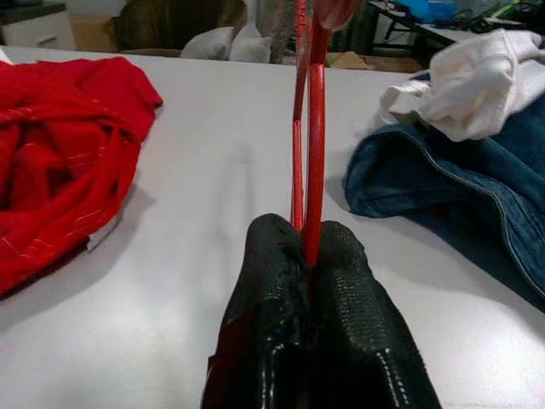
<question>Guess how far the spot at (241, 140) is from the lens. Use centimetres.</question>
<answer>It's about 40.9 centimetres away.</answer>
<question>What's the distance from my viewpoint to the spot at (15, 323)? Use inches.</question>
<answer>The camera is 7.8 inches from the spot at (15, 323).</answer>
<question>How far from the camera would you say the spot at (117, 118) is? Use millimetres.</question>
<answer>284 millimetres, roughly.</answer>
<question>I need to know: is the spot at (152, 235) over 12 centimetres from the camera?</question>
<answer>Yes</answer>
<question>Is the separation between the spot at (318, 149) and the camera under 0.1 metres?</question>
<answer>Yes</answer>
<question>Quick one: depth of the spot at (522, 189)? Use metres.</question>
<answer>Maybe 0.254 metres.</answer>
